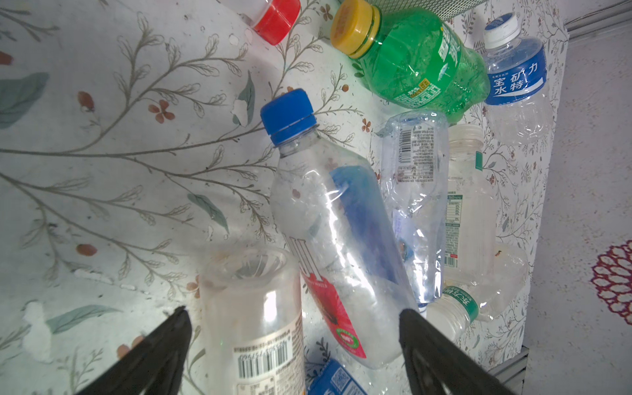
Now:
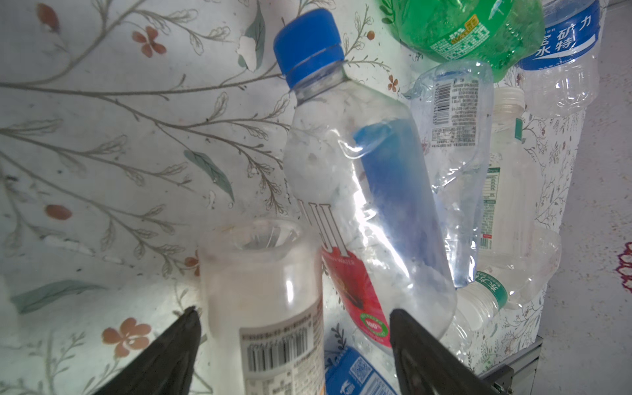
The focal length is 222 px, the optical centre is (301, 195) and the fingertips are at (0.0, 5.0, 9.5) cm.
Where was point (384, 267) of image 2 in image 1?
[352, 289]
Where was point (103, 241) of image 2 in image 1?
[120, 272]
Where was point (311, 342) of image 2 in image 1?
[290, 353]
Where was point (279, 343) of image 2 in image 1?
[264, 354]
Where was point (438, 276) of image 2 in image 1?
[400, 295]
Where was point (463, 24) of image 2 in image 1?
[417, 84]
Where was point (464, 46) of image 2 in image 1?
[422, 99]
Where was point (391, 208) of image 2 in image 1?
[354, 242]
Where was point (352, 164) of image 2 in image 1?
[323, 207]
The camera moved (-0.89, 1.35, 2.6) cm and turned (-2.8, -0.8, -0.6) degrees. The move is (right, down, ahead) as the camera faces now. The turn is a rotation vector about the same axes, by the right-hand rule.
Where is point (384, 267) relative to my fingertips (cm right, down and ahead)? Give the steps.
Match in image 1: (352, 289)
Lens distortion: small
With the camera's turn undone = (352, 289) rotated by (2.8, 0.8, 0.6) degrees = (353, 277)
Parallax in x = 353 - 384 = -31 px
Pixels from centre = 353 - 301 = 52 px
Depth = (focal length * move right - pixels from centre * move ahead) / parallax = (222 * (-0.89) - 52 * 2.6) / (-31) = (-197.58 - 135.2) / (-31) = -332.78 / (-31) = 10.7 cm
Right of the camera ~ 4.1 cm
Down from the camera ~ 3.2 cm
Offset = (right, down, depth) - fingertips = (4.1, 3.2, 10.7) - (0.0, 5.0, 9.5) = (4.1, -1.8, 1.2) cm
Would the fingertips close on that exact spot? no
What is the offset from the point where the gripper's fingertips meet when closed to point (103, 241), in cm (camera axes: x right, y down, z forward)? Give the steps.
Match in image 1: (120, 272)
Lens distortion: small
With the camera's turn undone = (120, 272) rotated by (2.8, 0.8, 0.6) degrees = (127, 257)
Parallax in x = 127 - 103 = 24 px
Pixels from centre = 127 - 301 = -174 px
Depth = (focal length * move right - pixels from centre * move ahead) / parallax = (222 * (-0.89) - (-174) * 2.6) / 24 = (-197.58 - (-452.4)) / 24 = 254.82 / 24 = 10.6 cm
Right of the camera = (x - centre x) * depth / focal length = (103 - 301) * 10.6 / 222 = -9.5 cm
Down from the camera = (y - centre y) * depth / focal length = (241 - 195) * 10.6 / 222 = 2.2 cm
Offset = (right, down, depth) - fingertips = (-9.5, 2.2, 10.6) - (0.0, 5.0, 9.5) = (-9.5, -2.8, 1.1) cm
Would the fingertips close on that exact spot? no
